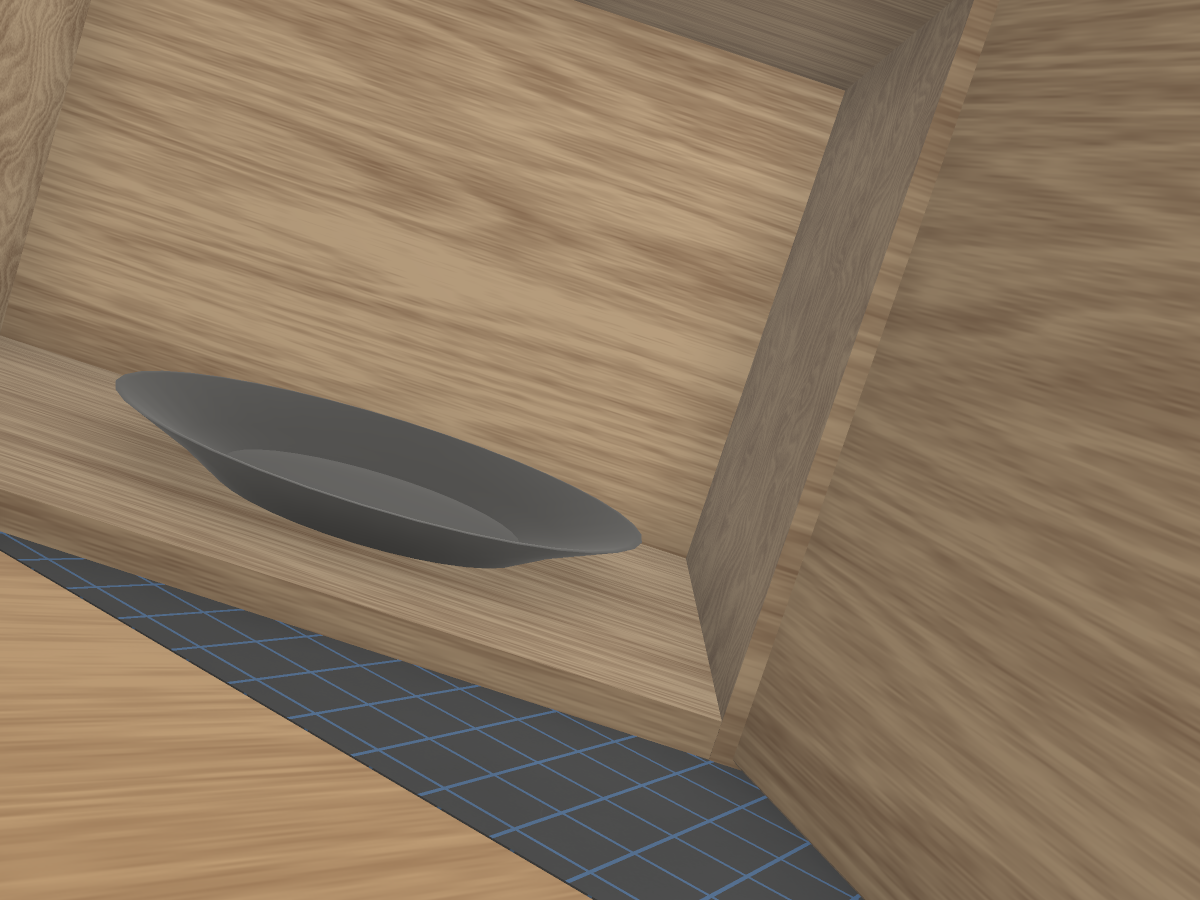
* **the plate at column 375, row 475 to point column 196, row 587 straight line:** 19.4 centimetres
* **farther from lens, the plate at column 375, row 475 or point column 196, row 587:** The plate at column 375, row 475
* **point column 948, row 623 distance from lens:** 36.3 centimetres
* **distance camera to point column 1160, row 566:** 30.2 centimetres
